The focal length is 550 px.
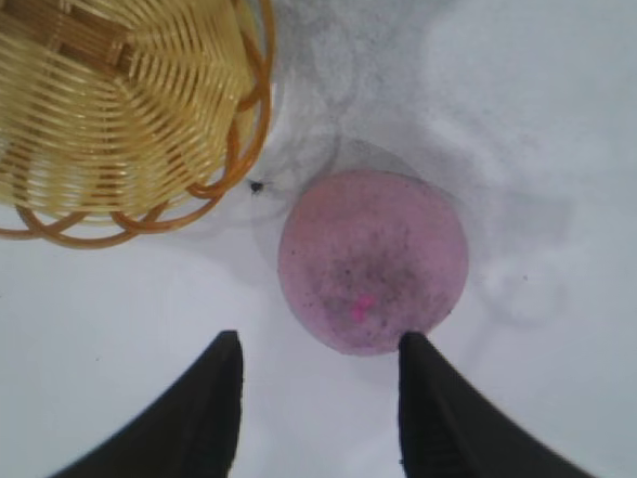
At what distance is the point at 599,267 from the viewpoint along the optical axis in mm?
203

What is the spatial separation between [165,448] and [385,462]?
6.96 inches

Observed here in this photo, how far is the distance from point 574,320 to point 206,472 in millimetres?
165

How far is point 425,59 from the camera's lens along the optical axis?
0.594ft

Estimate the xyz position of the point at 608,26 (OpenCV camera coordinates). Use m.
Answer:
(0.092, -0.068, 0.177)

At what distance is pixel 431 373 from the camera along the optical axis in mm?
101

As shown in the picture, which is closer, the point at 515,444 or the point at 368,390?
the point at 515,444

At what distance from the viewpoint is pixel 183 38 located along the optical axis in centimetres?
16.7

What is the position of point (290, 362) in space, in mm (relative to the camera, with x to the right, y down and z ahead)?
(-11, 49, 220)

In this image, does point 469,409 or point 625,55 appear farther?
point 625,55

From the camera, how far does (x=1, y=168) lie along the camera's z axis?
0.172 m

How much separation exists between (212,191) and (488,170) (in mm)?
95

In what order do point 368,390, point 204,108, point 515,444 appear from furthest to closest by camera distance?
point 368,390 > point 204,108 > point 515,444

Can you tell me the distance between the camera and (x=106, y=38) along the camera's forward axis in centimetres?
17.3

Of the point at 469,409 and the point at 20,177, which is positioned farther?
the point at 20,177

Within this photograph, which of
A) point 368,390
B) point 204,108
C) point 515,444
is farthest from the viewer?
point 368,390

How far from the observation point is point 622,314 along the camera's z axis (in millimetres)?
209

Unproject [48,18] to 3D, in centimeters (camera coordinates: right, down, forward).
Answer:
(-8.3, -6.8, 17.2)

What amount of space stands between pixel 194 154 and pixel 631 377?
18.4 centimetres

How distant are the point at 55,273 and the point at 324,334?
109mm

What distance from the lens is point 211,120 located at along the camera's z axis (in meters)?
0.167

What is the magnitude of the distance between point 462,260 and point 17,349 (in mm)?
173

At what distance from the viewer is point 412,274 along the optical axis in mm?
160
